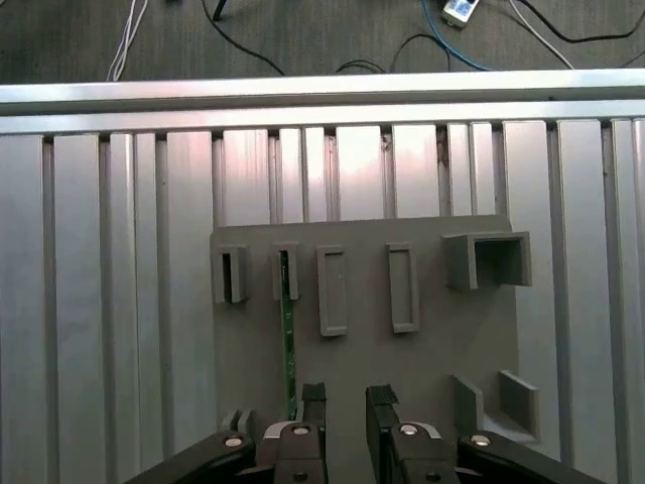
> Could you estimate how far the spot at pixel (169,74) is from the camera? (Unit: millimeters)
It's roughly 1128 millimeters from the lens.
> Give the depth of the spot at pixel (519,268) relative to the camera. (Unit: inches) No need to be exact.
The camera is 9 inches from the spot at pixel (519,268).
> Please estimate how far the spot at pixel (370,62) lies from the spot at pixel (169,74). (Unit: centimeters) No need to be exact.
It's about 57 centimeters.
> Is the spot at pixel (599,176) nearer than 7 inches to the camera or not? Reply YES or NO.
NO
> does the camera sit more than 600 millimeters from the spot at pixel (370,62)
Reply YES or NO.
YES
